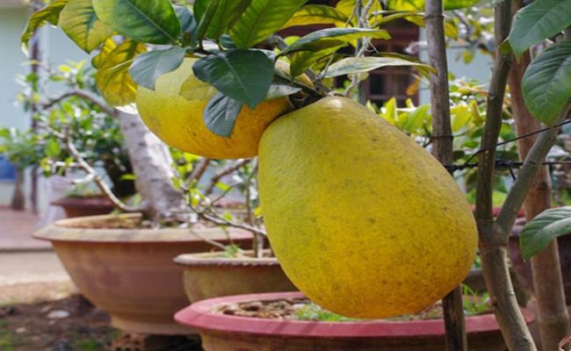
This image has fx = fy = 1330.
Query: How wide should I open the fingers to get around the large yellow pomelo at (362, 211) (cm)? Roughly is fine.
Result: 18 centimetres, roughly.
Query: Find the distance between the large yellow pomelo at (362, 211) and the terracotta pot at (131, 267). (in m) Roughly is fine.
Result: Somewhere around 1.79 metres.
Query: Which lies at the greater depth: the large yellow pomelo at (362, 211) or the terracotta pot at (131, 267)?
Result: The terracotta pot is farther.
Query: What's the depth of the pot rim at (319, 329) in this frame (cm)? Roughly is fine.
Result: Its depth is about 189 centimetres.
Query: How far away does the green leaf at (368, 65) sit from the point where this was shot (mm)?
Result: Roughly 1383 millimetres.
